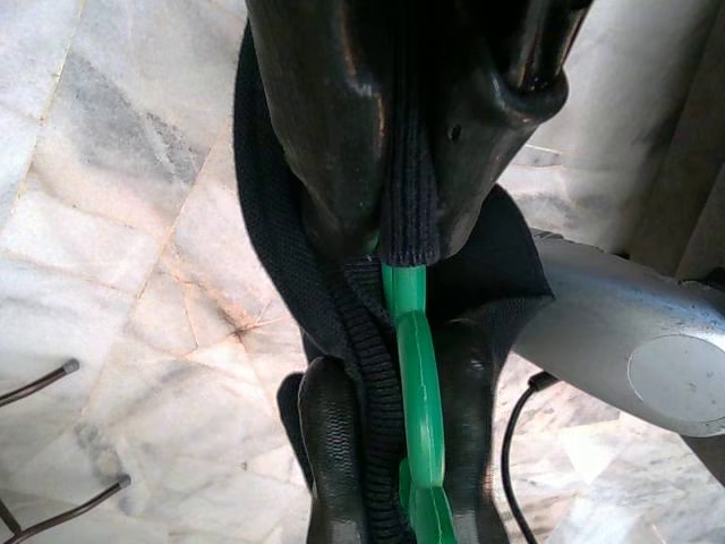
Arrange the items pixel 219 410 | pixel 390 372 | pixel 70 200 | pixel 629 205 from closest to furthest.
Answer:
1. pixel 390 372
2. pixel 70 200
3. pixel 629 205
4. pixel 219 410

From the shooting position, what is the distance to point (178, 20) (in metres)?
0.685

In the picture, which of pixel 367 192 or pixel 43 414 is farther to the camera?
pixel 43 414

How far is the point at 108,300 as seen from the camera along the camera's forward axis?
910 millimetres

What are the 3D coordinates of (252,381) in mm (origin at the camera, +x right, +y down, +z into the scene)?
(-262, 237, 1081)

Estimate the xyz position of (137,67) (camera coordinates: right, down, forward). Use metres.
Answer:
(-0.354, -0.340, 0.708)

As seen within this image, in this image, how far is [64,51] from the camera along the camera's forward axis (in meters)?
0.683

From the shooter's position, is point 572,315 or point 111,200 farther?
point 111,200

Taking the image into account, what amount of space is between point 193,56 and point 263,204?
75.0cm

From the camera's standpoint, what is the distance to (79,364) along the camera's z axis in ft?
3.217

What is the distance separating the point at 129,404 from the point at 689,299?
1134 mm

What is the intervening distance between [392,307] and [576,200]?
95.1 cm

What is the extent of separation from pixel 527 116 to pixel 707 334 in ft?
0.716

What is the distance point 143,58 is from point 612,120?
0.840 metres

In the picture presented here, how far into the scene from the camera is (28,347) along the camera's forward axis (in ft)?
3.080

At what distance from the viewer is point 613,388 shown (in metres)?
0.245

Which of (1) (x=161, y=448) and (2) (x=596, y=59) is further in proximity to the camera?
(1) (x=161, y=448)

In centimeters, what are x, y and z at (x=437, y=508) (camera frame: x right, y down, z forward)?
(1.3, 3.8, 7.5)

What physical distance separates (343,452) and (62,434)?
126.4 centimetres

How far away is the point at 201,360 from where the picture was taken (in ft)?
3.360

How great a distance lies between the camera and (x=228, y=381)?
1.070 meters

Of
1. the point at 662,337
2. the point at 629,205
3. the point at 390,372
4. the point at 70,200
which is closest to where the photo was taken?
the point at 390,372

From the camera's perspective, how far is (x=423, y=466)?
0.256 ft
